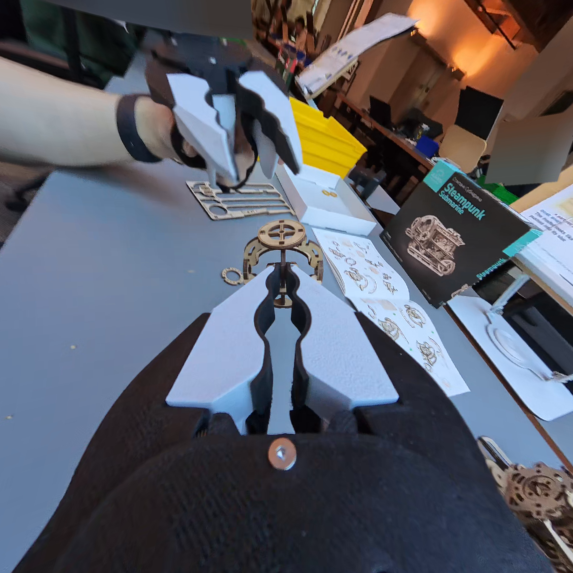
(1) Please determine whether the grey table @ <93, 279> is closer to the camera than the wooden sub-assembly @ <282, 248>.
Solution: Nope.
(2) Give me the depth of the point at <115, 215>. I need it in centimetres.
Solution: Estimated at 27.1 centimetres.
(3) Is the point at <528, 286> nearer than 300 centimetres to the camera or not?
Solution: Yep.
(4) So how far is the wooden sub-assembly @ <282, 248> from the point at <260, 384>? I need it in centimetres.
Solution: About 8.8 centimetres.
